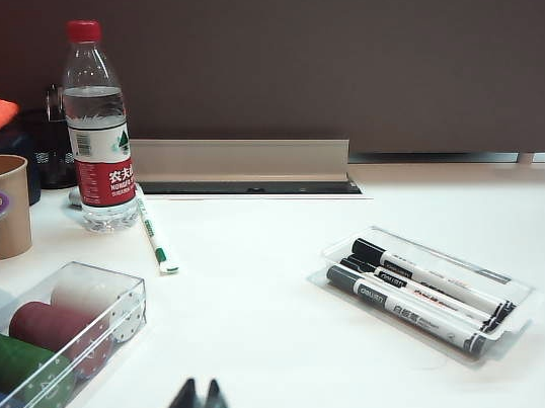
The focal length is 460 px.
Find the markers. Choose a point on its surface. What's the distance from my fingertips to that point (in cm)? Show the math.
Where the fingertips would meet: pixel (199, 397), depth ≈ 9.5 cm
Markers: pixel (415, 292), depth ≈ 39.7 cm
Ahead = object depth − fingertip depth = 39.7 − 9.5 = 30.2 cm
Right of the fingertips ≈ 15.7 cm
Down from the fingertips ≈ 3.0 cm
Total distance = √(ahead² + right² + down²) = √(30.2² + 15.7² + 3.0²) = 34.2 cm
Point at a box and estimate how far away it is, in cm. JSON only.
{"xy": [519, 305], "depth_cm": 36.3}
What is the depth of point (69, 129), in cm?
49.4
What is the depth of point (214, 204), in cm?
61.7
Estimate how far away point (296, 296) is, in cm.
42.1
